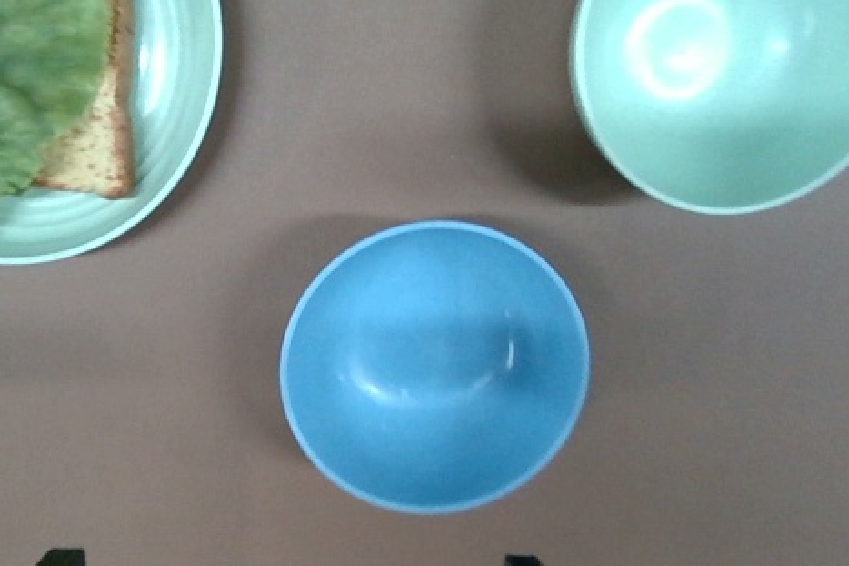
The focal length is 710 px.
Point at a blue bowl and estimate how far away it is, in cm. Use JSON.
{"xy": [433, 377], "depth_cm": 35.7}
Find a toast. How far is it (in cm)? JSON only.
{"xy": [86, 159], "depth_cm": 30.6}
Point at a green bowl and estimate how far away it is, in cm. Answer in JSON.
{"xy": [744, 26], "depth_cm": 31.0}
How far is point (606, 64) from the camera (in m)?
0.31
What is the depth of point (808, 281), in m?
0.36
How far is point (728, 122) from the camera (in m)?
0.32
